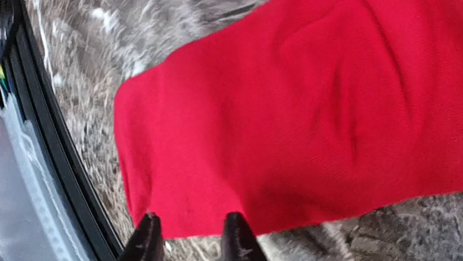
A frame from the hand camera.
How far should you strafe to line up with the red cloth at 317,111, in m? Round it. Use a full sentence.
Measured sideways from the fingers, the position of the red cloth at 317,111 is 0.04 m to the right.
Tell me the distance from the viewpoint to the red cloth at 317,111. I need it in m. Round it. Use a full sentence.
The red cloth at 317,111 lies at roughly 0.08 m from the camera.
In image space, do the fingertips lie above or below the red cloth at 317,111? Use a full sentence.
In the picture, the fingertips are below the red cloth at 317,111.
